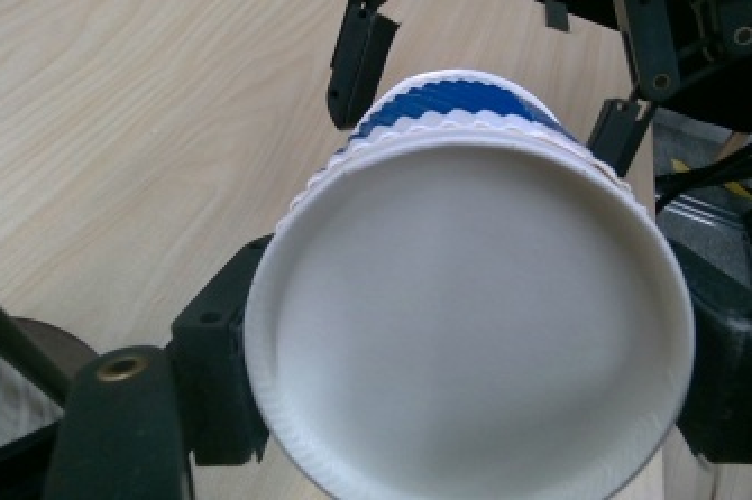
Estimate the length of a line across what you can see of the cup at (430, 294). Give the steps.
True size ≈ 6.4 cm
Edge pixels: (308, 187), (634, 472)
Size in the image = sqrt((634 - 308)^2 + (472 - 187)^2) = 433 px
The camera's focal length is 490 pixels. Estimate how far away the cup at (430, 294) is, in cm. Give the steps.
Distance from the camera = focal length * true size / size in the image = 490 * 6.4 / 433 = 7.2 cm
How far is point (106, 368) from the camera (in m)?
0.07
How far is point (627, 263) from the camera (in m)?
0.07
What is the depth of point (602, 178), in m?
0.07
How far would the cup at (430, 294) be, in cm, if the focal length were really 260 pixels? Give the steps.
Distance from the camera = focal length * true size / size in the image = 260 * 6.4 / 433 = 3.8 cm
